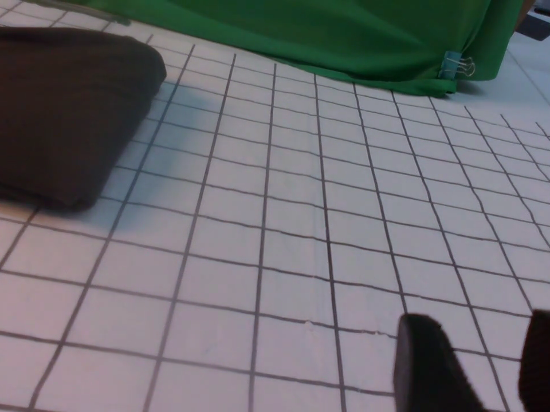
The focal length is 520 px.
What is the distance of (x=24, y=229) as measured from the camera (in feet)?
1.025

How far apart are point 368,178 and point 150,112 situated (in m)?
0.192

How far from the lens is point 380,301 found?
1.038 feet

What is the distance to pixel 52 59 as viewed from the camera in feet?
1.290

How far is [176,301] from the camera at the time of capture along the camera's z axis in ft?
0.950

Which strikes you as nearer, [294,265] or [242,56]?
[294,265]

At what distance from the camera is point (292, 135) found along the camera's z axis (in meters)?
0.464

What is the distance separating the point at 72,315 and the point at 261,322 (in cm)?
9.7

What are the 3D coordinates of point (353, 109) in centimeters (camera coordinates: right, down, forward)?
(8.1, -10.0, 53.6)

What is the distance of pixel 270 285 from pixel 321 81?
329 millimetres

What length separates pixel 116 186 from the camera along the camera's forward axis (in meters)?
0.359

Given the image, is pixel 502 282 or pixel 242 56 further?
pixel 242 56

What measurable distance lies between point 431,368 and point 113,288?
0.232 meters

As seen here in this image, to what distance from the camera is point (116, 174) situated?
37.0cm

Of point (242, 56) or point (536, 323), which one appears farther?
point (242, 56)

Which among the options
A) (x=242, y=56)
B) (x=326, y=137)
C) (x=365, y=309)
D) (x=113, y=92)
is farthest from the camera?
(x=242, y=56)

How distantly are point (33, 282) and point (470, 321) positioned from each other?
0.832 feet

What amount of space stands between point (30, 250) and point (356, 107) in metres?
0.352

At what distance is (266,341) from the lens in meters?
0.277

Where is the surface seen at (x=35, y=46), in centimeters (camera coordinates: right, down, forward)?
(-18.0, -12.1, 40.2)

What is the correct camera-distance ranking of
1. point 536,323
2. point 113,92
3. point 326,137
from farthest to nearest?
point 326,137 → point 113,92 → point 536,323

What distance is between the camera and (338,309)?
305 millimetres

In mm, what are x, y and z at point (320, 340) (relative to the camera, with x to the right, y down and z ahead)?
(25, 74, 283)
